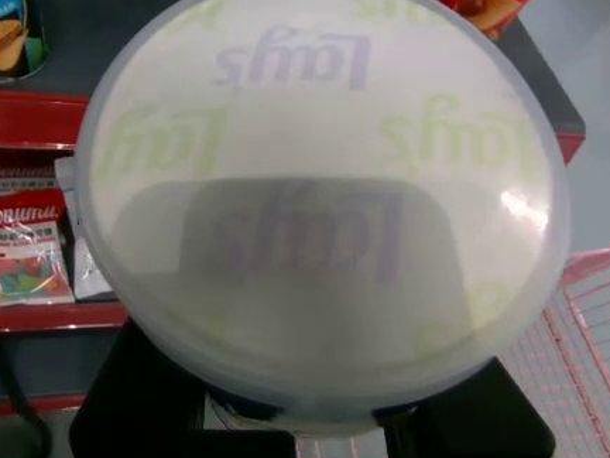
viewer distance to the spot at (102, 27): 0.35 meters
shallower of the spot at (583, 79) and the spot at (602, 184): the spot at (602, 184)
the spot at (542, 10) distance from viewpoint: 2.50 meters
